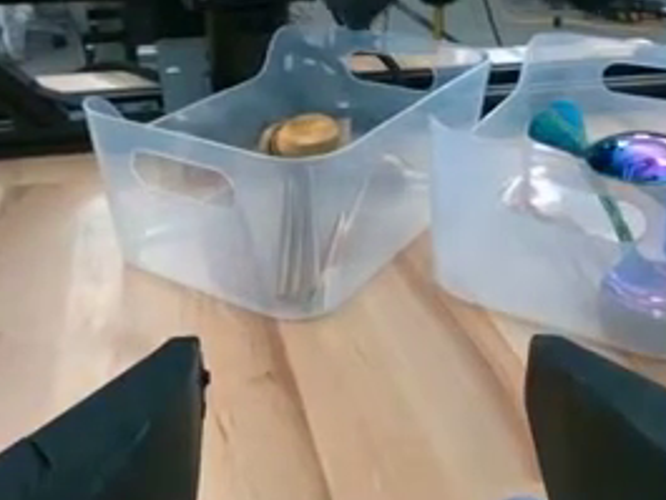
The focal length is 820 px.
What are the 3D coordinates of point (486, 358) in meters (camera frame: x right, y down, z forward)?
(0.063, 0.044, 0.339)

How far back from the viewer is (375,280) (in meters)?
0.391

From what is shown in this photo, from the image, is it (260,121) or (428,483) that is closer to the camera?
(428,483)

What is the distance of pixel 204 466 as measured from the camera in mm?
283

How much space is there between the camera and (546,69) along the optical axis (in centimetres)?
47.1

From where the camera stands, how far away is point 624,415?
8.3 centimetres

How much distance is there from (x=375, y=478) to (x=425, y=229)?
7.08 inches

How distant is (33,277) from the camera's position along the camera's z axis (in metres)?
0.390

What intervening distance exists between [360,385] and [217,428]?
0.059 meters

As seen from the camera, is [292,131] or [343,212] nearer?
[343,212]

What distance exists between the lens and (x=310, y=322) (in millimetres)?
361

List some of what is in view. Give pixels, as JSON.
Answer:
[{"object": "clear tub", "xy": [619, 182]}]

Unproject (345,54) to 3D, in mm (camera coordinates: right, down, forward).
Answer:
(8, -127, 524)

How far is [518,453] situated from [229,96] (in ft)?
0.917

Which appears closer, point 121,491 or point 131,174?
point 121,491

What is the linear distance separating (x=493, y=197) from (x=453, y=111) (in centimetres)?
8.9

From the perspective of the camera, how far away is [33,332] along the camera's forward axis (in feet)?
1.149

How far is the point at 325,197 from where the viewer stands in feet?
1.072
